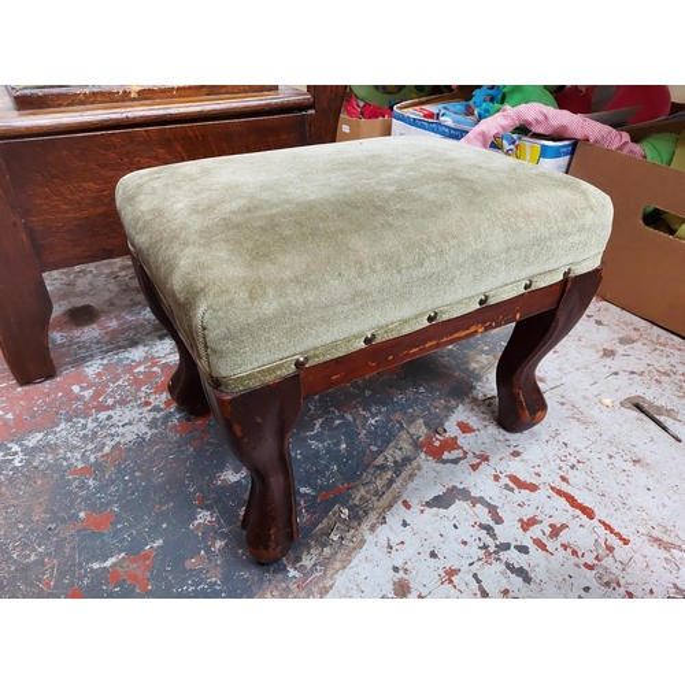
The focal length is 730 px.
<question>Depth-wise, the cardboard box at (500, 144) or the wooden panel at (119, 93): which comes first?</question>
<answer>The wooden panel.</answer>
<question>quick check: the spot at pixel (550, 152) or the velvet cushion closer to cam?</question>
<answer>The velvet cushion.</answer>
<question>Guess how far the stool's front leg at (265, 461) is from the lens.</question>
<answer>About 597mm.</answer>
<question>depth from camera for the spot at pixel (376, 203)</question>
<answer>About 595mm.</answer>
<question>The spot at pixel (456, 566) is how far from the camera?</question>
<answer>About 673mm.</answer>
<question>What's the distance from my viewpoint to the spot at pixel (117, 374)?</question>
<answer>About 888mm.</answer>
